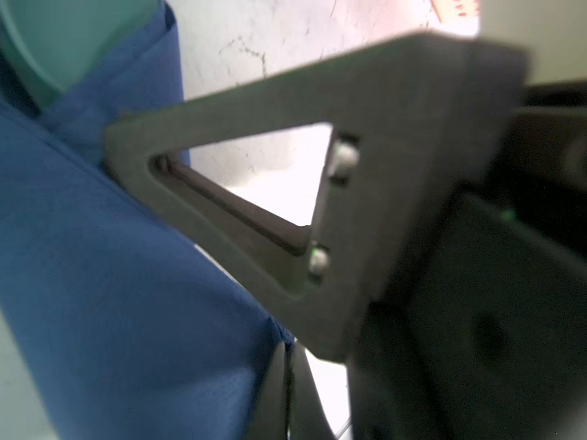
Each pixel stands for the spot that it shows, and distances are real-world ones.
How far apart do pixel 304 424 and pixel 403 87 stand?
0.229 ft

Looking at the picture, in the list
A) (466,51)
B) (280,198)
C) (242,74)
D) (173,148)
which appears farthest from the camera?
(280,198)

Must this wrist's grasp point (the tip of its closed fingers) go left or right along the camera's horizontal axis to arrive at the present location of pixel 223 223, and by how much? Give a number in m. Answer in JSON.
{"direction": "left", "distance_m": 0.016}

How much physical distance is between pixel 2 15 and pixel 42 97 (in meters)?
0.018

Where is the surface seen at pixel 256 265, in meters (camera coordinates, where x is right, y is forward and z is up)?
(-0.009, 0.061, -0.010)

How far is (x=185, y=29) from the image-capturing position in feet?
0.300

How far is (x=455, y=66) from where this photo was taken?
3.4cm

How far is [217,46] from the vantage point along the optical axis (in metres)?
0.101

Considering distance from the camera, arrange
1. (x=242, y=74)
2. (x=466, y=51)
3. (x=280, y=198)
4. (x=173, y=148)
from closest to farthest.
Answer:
(x=466, y=51), (x=173, y=148), (x=242, y=74), (x=280, y=198)

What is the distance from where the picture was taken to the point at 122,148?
2.51 inches

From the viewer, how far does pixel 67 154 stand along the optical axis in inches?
2.57

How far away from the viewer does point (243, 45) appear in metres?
0.110

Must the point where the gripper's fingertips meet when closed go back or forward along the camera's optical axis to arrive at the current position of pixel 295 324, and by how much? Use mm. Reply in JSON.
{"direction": "back", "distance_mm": 34}

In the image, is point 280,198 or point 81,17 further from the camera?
point 280,198

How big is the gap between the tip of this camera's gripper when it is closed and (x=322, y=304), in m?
0.052

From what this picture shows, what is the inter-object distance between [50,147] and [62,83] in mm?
17

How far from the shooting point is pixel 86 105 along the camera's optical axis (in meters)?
0.067

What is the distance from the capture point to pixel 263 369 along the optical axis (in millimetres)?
106

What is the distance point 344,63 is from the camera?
0.129 ft

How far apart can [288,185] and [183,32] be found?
3.13 inches

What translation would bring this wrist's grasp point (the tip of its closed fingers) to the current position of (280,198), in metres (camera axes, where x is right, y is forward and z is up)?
(-0.005, 0.045, 0.061)

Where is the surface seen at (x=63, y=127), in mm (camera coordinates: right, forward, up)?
(-62, 66, 23)

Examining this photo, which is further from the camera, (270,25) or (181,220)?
(270,25)

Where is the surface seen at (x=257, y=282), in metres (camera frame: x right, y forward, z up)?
(-0.009, 0.062, -0.015)

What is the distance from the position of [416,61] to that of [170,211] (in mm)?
63

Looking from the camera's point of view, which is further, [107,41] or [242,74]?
[242,74]
